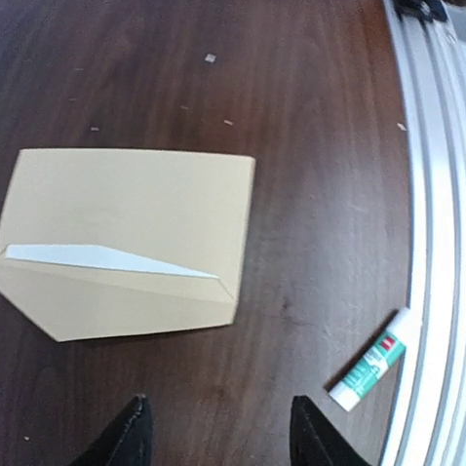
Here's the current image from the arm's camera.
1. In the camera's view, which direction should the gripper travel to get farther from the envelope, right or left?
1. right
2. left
1. right
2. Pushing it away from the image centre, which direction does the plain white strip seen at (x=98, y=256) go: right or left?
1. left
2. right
1. left
